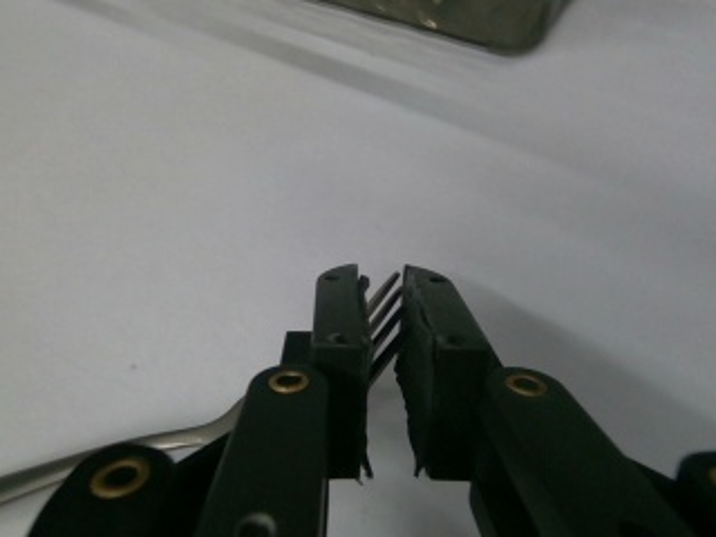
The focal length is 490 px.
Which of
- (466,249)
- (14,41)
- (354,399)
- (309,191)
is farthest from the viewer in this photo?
(14,41)

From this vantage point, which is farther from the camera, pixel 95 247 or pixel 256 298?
pixel 95 247

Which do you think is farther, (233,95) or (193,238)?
(233,95)

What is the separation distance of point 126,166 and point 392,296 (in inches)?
4.95

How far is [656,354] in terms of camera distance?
0.11m

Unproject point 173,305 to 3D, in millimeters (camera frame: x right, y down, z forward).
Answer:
(-59, 12, 151)

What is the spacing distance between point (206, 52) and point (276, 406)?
17.4cm

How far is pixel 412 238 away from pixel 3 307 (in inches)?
5.99

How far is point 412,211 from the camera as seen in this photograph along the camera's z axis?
0.14 metres

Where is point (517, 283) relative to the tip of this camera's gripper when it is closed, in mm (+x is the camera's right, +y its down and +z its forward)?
(38, -5, 13)

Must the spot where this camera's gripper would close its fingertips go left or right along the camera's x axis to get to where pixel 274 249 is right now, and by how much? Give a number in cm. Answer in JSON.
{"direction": "left", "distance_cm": 2.8}

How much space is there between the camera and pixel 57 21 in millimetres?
236

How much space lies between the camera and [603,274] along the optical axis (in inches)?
4.73

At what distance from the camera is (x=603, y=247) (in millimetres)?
123

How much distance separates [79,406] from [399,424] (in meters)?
0.11

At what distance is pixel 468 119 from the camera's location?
0.15m

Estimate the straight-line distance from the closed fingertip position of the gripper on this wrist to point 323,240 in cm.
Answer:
3.9

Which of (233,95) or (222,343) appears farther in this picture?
(233,95)

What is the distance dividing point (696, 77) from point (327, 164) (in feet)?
0.34

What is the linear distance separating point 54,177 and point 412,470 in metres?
0.18

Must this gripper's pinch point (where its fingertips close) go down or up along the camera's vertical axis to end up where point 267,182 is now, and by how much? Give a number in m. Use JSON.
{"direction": "up", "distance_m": 0.037}

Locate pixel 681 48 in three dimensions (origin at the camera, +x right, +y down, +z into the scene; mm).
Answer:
(90, -62, 140)

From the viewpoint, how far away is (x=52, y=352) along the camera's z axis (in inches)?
6.19

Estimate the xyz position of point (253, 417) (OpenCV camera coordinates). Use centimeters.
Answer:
(-1.4, 2.0, 6.4)

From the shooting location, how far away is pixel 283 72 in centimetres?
17.7

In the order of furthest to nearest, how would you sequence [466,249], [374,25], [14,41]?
[14,41] > [374,25] > [466,249]

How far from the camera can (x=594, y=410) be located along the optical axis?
0.11 m
